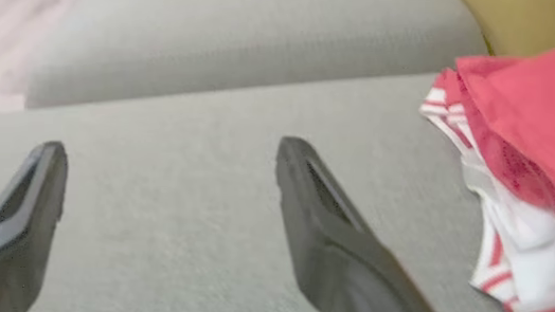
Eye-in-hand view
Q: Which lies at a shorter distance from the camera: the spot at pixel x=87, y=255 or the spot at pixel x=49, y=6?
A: The spot at pixel x=87, y=255.
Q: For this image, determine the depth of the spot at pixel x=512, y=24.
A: About 61.1 cm.
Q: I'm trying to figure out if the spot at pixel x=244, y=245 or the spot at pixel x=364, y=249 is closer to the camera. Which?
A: The spot at pixel x=364, y=249.
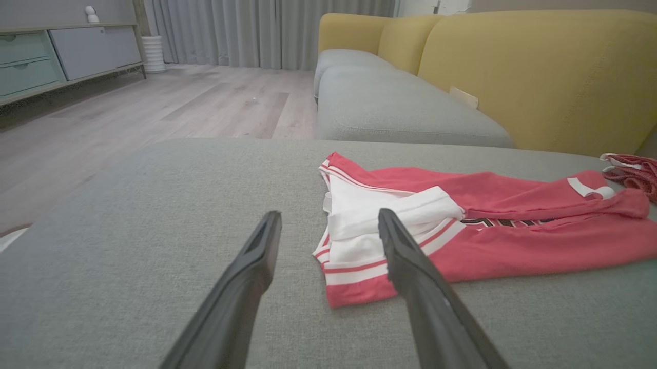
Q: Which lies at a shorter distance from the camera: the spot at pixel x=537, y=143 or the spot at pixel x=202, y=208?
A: The spot at pixel x=202, y=208.
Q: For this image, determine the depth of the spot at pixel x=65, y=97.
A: About 184.9 cm.
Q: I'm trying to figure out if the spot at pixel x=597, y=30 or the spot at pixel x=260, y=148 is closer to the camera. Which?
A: The spot at pixel x=260, y=148.
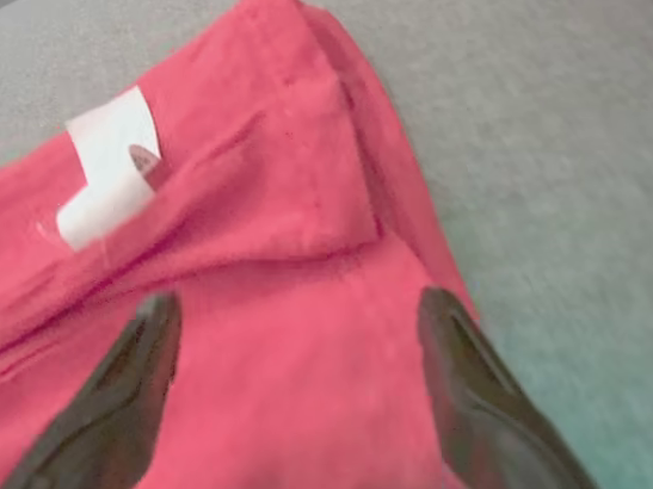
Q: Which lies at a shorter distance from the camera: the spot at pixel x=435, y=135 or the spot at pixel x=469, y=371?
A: The spot at pixel x=469, y=371.
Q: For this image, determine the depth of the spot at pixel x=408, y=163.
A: About 15.8 cm.
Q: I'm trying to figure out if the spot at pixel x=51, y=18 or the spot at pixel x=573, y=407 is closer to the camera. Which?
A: The spot at pixel x=573, y=407.
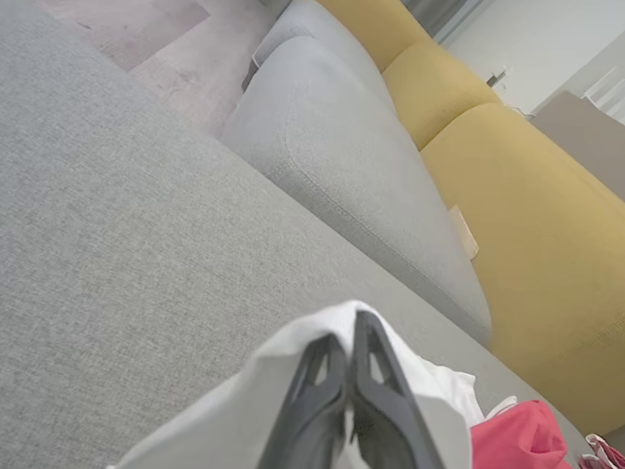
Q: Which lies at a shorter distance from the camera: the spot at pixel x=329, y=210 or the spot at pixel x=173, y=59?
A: The spot at pixel x=329, y=210.
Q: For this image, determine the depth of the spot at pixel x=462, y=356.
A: About 46.4 cm.
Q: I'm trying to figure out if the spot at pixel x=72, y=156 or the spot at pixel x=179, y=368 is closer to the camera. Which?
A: The spot at pixel x=179, y=368.
